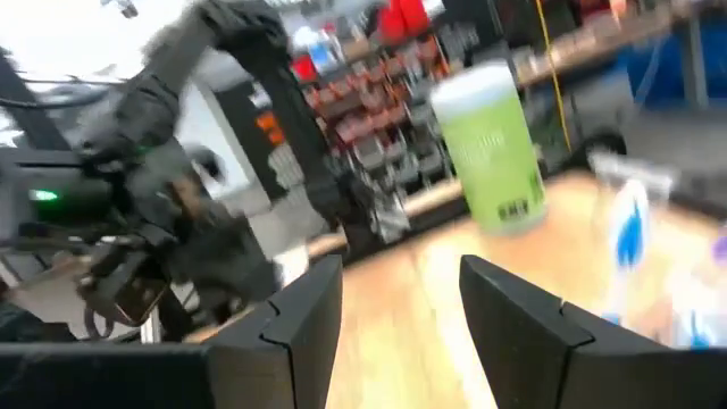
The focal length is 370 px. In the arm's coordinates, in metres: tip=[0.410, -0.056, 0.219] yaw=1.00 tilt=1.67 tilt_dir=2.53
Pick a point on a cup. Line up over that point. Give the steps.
Cup: at (692, 305)
Where the gripper would land: below the image
Offset right in the image ≈ 0.199 m
Offset up in the image ≈ 0.172 m
Image right, in the arm's axes = (cos(yaw), sin(yaw)) = (cos(1.00), sin(1.00)) = (0.540, 0.841)
Image up, in the arm's axes = (-sin(yaw), cos(yaw)) = (-0.841, 0.540)
Move = offset right × image right + offset up × image up = 0.199 × (0.540, 0.841) + 0.172 × (-0.841, 0.540) = (-0.037, 0.260) m
Target = tip + move = (0.410, -0.056) + (-0.037, 0.260) = (0.373, 0.204) m
Length of the move = √((-0.037)² + 0.260²) = 0.263 m
Lined up before moving (within 0.02 m)? 0.263 ≥ 0.02, so no
